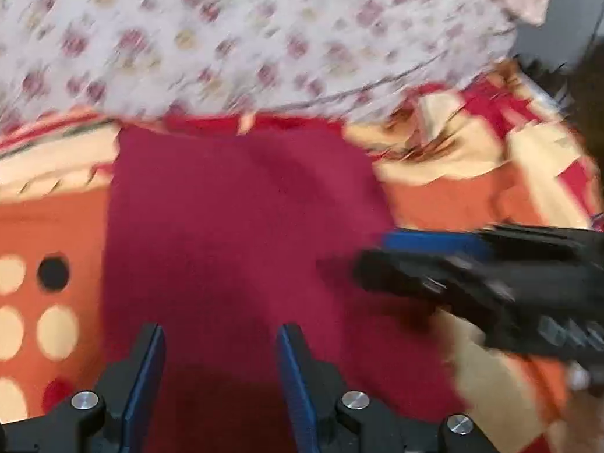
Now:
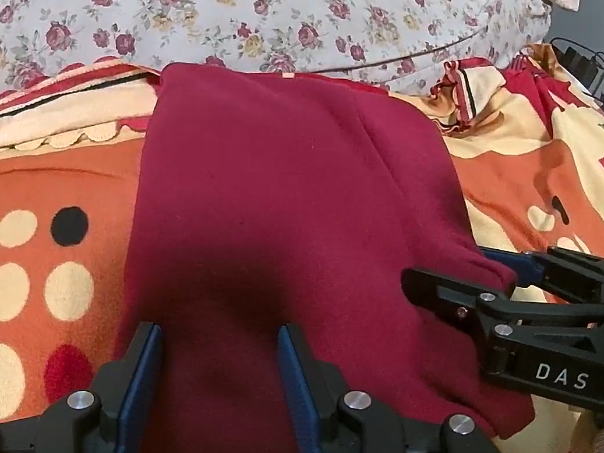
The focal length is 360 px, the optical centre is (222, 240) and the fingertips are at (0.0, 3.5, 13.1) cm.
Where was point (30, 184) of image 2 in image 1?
[15, 232]
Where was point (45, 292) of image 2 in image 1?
[38, 333]
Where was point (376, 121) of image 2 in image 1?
[329, 161]
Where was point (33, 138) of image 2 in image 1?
[14, 183]
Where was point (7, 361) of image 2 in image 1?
[10, 394]
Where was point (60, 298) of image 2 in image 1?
[51, 339]
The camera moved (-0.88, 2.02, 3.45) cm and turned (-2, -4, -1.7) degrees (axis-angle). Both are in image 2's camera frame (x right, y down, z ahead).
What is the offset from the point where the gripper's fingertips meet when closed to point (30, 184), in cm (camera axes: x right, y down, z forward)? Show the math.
Same point in image 1: (15, 232)
Lens distortion: too large to triangulate
Depth by eye ≈ 23.7 cm
Right of the camera ≈ -14.3 cm
Down from the camera ≈ -4.1 cm
From the fingertips = (right, down, depth) - fingertips = (-14.3, -4.1, 23.7) - (0.0, 3.5, 13.1) = (-14.3, -7.6, 10.6) cm
Would the fingertips close on that exact spot? no
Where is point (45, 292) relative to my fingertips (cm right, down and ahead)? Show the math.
Same point in image 1: (38, 333)
Lens distortion: too large to triangulate
Depth by eye ≈ 17.2 cm
Right of the camera ≈ -9.4 cm
Down from the camera ≈ 2.7 cm
From the fingertips = (right, down, depth) - fingertips = (-9.4, 2.7, 17.2) - (0.0, 3.5, 13.1) = (-9.4, -0.8, 4.1) cm
Would the fingertips close on that exact spot? no
